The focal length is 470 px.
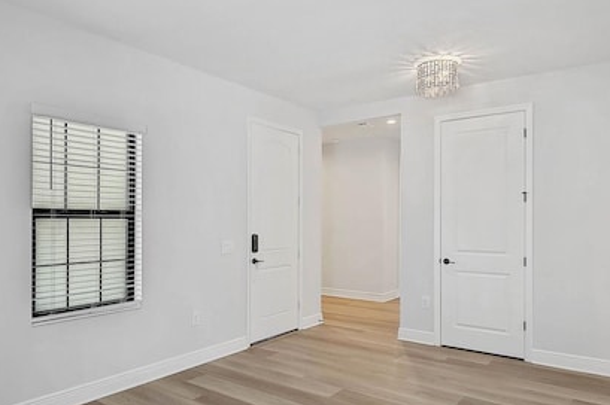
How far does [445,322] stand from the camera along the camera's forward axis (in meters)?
4.75

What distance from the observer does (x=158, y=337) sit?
366 centimetres

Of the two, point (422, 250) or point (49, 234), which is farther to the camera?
point (422, 250)

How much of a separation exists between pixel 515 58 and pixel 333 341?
3113 mm

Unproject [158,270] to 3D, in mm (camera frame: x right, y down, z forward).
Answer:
(-1187, 552, 3688)

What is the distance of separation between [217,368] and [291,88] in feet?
9.08

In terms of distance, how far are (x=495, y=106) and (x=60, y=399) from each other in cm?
437

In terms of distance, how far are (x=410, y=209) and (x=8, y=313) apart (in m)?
3.78

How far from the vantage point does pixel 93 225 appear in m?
3.24

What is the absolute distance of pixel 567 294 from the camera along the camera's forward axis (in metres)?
4.13

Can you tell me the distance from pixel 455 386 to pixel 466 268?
138 centimetres

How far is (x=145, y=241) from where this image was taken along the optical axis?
3586mm

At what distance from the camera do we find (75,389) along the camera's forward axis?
3052mm

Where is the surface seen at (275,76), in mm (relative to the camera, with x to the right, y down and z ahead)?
(-284, -1148, 4347)

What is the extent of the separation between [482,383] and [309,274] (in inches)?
92.5

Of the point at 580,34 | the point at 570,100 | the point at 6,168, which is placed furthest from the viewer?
the point at 570,100

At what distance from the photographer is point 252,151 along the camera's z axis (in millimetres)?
4724

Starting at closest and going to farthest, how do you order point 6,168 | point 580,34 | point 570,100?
point 6,168, point 580,34, point 570,100

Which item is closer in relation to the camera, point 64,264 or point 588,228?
point 64,264

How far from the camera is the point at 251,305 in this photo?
464cm

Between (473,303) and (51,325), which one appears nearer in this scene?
(51,325)

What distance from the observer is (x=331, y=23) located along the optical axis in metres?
3.22

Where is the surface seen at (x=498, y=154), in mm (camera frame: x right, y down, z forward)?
(1805, -444, 4523)
